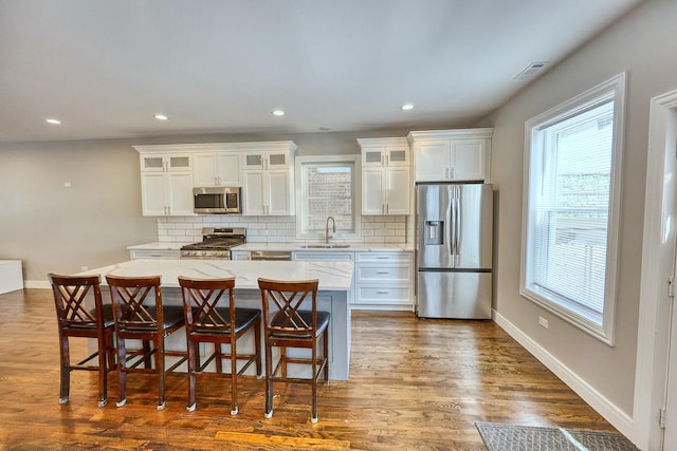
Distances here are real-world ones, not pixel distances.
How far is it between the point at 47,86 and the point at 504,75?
14.0ft

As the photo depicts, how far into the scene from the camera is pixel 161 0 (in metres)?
1.66

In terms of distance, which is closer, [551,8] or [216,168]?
[551,8]

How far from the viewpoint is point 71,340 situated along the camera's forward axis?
10.6 ft

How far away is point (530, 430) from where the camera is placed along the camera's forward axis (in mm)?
1922

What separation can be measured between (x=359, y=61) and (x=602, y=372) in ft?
9.51

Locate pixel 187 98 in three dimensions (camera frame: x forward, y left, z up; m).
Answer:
(3.17, 1.62, 1.36)

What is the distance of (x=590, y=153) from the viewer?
2275 mm

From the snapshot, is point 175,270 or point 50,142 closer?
point 175,270

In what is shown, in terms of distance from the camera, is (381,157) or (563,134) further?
(381,157)

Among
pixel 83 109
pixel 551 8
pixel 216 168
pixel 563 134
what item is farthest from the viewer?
pixel 216 168

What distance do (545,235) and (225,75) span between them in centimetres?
331

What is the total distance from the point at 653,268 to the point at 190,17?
3087 millimetres

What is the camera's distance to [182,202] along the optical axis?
4.65 meters

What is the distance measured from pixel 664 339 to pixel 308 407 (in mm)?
2212

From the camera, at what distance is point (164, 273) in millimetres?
2588

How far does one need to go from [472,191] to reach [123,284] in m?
3.63

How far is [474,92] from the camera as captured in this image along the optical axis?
3098 millimetres

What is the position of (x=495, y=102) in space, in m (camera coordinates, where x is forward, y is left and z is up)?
(3.43, -1.82, 1.43)

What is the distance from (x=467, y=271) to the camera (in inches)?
148

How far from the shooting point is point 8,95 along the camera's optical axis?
9.90 feet

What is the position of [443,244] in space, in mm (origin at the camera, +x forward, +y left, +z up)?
(3768, -1342, -243)

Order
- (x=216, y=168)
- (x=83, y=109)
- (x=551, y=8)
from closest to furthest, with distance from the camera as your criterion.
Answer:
1. (x=551, y=8)
2. (x=83, y=109)
3. (x=216, y=168)
